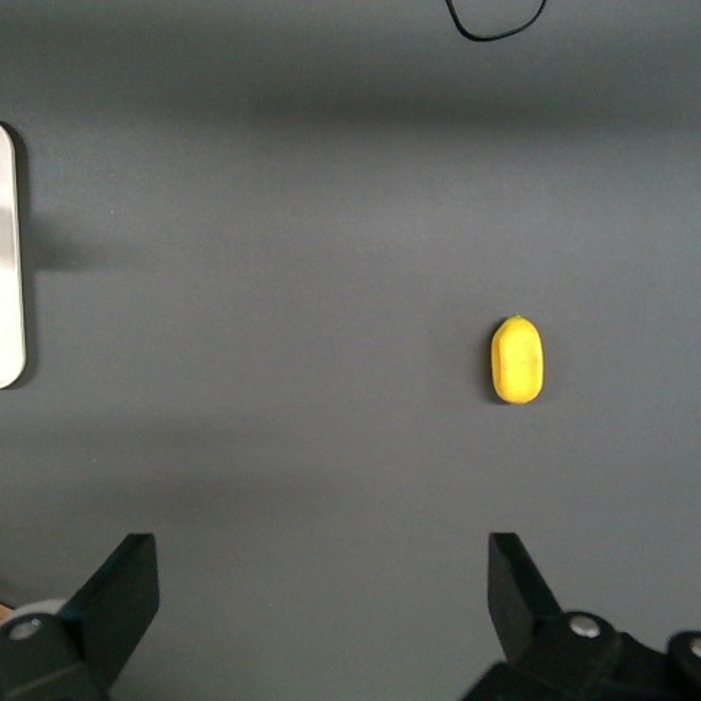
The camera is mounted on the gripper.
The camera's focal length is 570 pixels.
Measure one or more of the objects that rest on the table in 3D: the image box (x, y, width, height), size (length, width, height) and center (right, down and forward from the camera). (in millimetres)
- yellow oval object: [491, 315, 52, 90]; [84, 43, 49]; [160, 7, 559] mm

